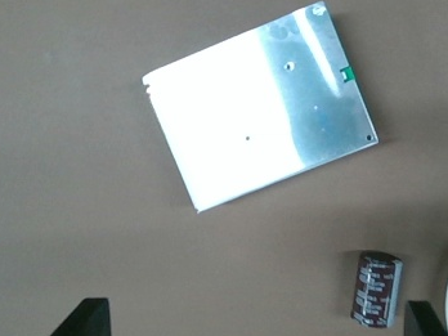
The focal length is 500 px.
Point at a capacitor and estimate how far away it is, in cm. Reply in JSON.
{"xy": [380, 268], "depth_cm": 33.7}
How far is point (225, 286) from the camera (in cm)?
37.6
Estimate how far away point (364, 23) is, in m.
0.356
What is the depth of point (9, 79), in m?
0.380
